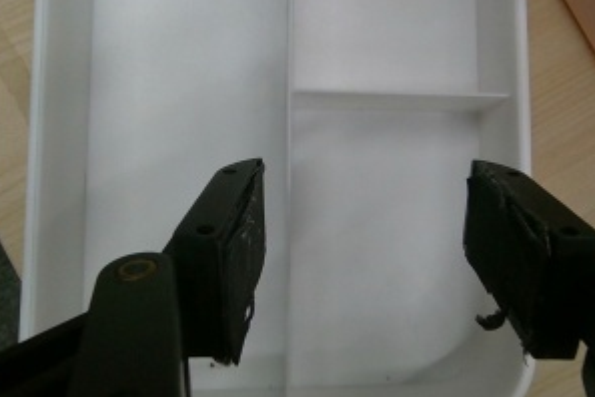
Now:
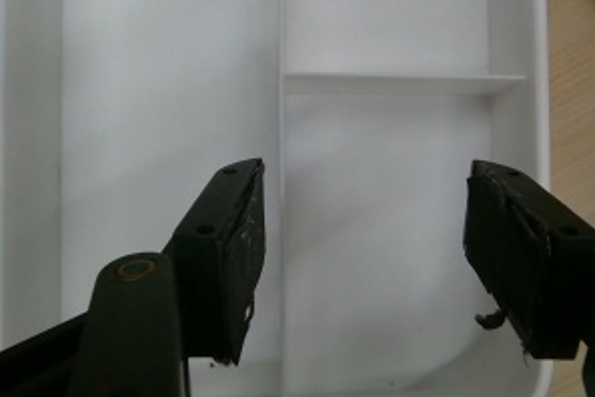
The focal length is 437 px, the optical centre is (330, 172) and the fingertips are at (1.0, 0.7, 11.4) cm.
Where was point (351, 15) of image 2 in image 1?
[353, 37]
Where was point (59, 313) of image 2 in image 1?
[80, 306]
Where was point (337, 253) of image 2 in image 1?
[339, 253]
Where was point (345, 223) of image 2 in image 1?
[347, 225]
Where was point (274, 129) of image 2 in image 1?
[282, 137]
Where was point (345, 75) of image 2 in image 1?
[348, 91]
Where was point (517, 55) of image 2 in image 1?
[502, 75]
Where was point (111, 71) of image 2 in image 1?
[134, 83]
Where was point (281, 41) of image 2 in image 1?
[289, 60]
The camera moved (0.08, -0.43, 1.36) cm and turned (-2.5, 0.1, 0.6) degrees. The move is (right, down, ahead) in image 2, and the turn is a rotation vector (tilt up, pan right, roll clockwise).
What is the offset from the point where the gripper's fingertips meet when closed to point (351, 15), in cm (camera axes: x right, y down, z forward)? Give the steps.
Same point in image 1: (353, 37)
Lens distortion: small
Corrected for the turn = (353, 37) rotated by (2.5, -0.1, -0.6) degrees = (351, 16)
Shift in y = 16 - 15 = 1 px, too small to triangulate
Depth by eye ≈ 15.3 cm
Right of the camera = (x - centre x) * depth / focal length = (351 - 330) * 15.3 / 437 = 0.7 cm
Down from the camera = (y - centre y) * depth / focal length = (15 - 172) * 15.3 / 437 = -5.5 cm
From the fingertips = (right, down, depth) - fingertips = (0.7, -5.5, 15.3) - (1.0, 0.7, 11.4) = (-0.3, -6.2, 3.9) cm
Would the fingertips close on that exact spot? no
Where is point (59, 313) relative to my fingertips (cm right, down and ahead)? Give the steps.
Same point in image 1: (80, 306)
Lens distortion: small
Corrected for the turn = (80, 306) rotated by (2.5, -0.1, -0.6) degrees = (83, 288)
Shift in y = 288 - 313 = -25 px
Pixels from centre = 288 - 172 = 116 px
Depth = (focal length * move down - pixels from centre * move ahead) / shift = (437 * (-0.43) - 116 * 1.36) / (-25) = (-187.91 - 157.76) / (-25) = -345.67 / (-25) = 13.8 cm
Right of the camera = (x - centre x) * depth / focal length = (59 - 330) * 13.8 / 437 = -8.6 cm
Down from the camera = (y - centre y) * depth / focal length = (313 - 172) * 13.8 / 437 = 4.5 cm
From the fingertips = (right, down, depth) - fingertips = (-8.6, 4.5, 13.8) - (1.0, 0.7, 11.4) = (-9.6, 3.8, 2.4) cm
Would the fingertips close on that exact spot? no
